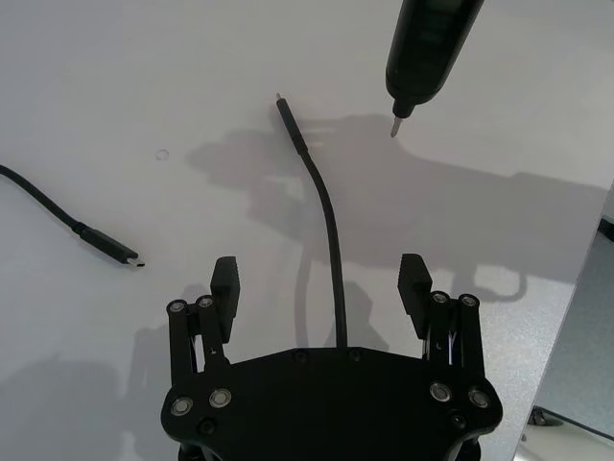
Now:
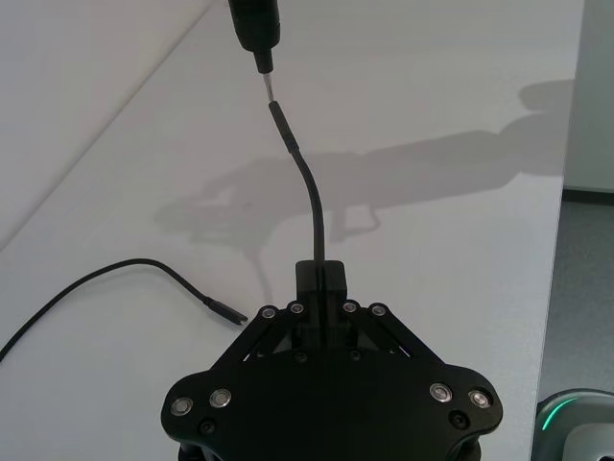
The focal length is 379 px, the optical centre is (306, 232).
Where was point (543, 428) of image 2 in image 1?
hidden
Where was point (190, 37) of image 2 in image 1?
out of view
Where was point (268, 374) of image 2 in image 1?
on the gripper
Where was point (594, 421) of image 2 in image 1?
hidden
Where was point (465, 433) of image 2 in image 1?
on the gripper
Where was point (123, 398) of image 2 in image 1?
out of view
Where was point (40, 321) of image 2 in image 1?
out of view
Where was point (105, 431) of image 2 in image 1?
out of view
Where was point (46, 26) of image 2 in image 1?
out of view
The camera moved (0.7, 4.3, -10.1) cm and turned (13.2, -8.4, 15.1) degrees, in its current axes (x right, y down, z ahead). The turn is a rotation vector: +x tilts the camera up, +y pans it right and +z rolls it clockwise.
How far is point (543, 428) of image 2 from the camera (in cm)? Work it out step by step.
Same point in image 1: hidden, so can't triangulate
Depth by eye: about 74.4 cm
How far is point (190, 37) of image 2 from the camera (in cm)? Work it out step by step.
Same point in image 1: out of view, so can't triangulate
Depth by eye: about 61.4 cm
